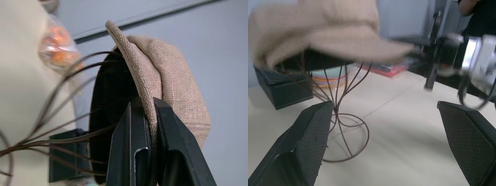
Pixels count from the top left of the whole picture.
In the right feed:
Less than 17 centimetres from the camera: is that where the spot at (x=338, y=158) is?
No
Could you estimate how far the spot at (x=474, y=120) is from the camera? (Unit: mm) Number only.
69
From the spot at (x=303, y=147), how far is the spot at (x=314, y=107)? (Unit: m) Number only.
0.026
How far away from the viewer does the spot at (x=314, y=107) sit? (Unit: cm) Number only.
8.3
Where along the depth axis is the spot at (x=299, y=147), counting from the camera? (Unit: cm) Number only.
5.9
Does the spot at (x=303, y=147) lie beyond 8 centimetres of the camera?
No
